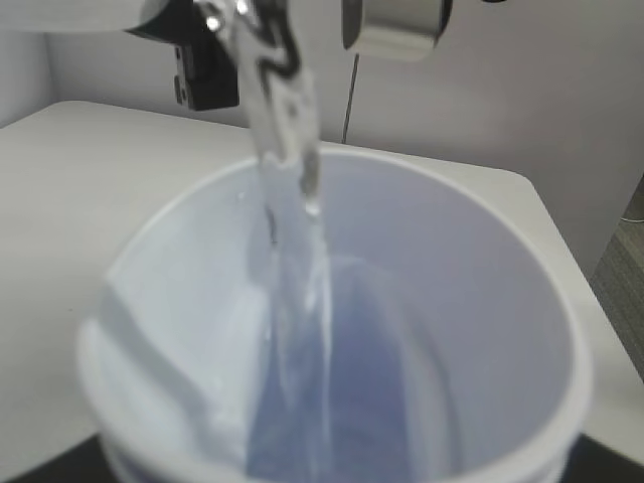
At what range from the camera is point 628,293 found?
1360 millimetres

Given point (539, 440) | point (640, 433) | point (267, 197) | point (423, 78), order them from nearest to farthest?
point (539, 440), point (267, 197), point (640, 433), point (423, 78)

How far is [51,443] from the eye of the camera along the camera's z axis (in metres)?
0.243

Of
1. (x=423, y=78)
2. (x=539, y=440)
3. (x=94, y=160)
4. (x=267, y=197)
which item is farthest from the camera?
(x=423, y=78)

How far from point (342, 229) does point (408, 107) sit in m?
0.522

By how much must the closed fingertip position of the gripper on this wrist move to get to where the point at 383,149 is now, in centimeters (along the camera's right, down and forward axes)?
(7.7, -13.1, 52.1)

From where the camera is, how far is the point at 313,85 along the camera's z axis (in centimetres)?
60.5

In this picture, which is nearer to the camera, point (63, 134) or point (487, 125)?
point (63, 134)

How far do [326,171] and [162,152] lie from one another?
18.71 inches

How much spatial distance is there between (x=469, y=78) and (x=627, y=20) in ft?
0.568

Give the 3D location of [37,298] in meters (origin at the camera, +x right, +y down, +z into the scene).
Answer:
(-0.187, 0.048, 0.329)

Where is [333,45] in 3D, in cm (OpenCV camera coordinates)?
(1.3, -21.0, 58.1)

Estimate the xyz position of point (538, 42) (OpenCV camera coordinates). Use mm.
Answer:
(243, -206, 562)

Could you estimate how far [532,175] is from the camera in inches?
25.53

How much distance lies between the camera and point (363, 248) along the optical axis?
0.394ft

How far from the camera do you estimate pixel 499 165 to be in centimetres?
64.4

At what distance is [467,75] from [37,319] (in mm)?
502

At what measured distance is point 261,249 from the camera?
11.6cm

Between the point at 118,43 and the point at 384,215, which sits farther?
the point at 118,43

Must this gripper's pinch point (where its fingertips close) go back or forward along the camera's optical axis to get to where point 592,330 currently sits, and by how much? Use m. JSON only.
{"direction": "forward", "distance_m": 0.265}

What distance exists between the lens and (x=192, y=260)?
101 mm

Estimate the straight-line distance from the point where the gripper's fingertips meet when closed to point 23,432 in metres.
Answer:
0.207

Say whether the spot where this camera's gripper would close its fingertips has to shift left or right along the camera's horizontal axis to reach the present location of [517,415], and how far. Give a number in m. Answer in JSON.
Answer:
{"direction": "right", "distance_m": 0.028}

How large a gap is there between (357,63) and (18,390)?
473 millimetres

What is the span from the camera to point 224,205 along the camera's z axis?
0.108m

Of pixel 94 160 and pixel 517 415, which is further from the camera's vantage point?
pixel 94 160

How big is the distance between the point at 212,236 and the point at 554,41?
57.5 cm
